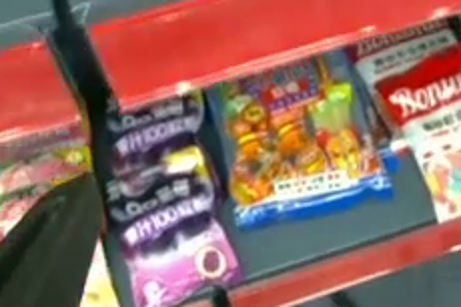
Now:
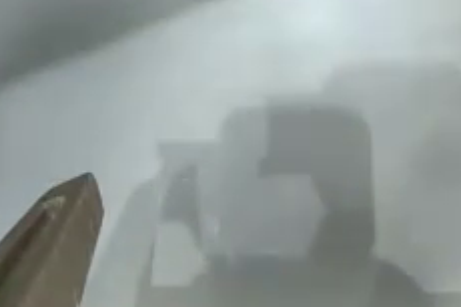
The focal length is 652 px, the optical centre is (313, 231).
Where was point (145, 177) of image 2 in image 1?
out of view
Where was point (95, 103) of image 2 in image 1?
out of view
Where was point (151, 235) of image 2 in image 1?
out of view
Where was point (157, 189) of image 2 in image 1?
out of view
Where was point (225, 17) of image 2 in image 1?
out of view
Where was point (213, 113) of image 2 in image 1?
out of view
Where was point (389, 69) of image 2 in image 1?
out of view
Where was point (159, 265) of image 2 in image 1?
out of view
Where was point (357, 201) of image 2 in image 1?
out of view
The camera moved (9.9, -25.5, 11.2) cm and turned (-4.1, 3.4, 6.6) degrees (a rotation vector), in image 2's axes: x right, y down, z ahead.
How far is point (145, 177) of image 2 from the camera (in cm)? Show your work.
In image 1: out of view, so can't triangulate
Depth ≈ 19.7 cm
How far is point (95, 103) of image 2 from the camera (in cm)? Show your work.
In image 1: out of view, so can't triangulate
Depth ≈ 20.5 cm
